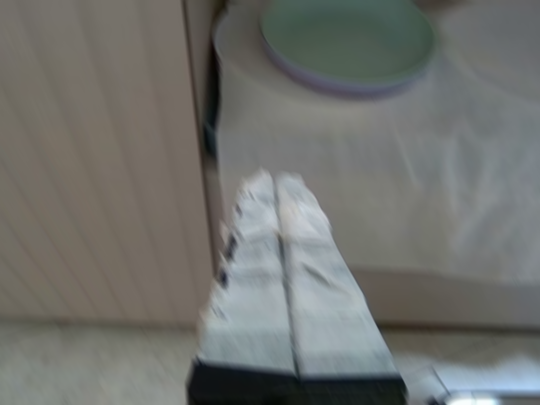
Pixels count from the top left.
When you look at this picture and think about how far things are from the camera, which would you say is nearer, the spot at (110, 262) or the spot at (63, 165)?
the spot at (63, 165)
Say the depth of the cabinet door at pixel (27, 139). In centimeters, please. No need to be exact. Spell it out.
thirty-seven centimetres
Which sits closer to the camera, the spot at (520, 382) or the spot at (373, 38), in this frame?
the spot at (373, 38)
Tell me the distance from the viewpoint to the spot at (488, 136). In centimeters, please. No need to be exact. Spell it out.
forty-three centimetres
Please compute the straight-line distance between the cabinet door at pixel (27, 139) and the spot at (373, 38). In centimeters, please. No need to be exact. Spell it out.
forty centimetres
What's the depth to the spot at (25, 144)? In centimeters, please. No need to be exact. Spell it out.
thirty-eight centimetres
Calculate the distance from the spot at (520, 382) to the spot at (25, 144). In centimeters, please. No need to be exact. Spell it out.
eighty-four centimetres
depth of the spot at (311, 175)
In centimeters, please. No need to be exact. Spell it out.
forty-four centimetres
